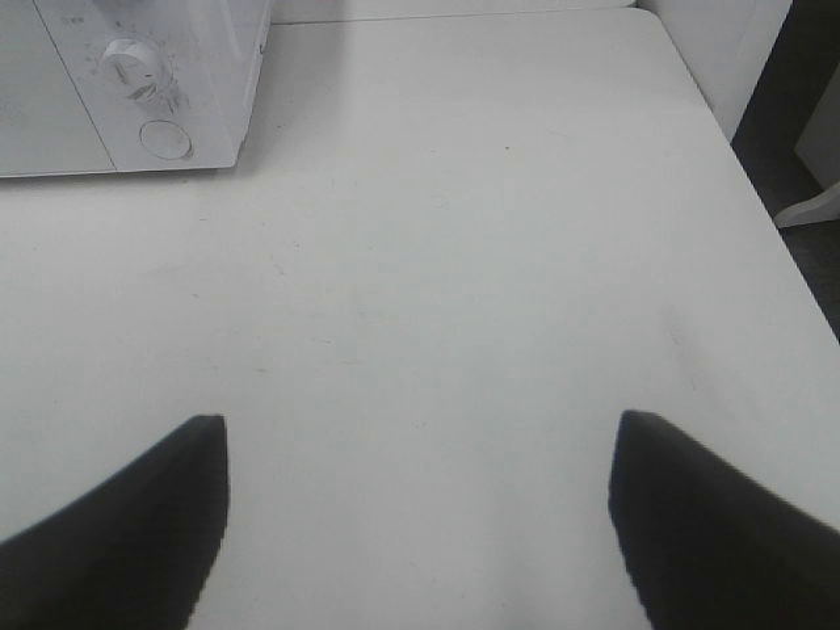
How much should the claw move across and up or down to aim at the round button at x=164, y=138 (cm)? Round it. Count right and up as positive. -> (-18, +0)
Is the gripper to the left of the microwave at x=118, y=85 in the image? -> no
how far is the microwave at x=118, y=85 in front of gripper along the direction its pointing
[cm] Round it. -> 36
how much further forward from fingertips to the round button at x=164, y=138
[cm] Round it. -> 40
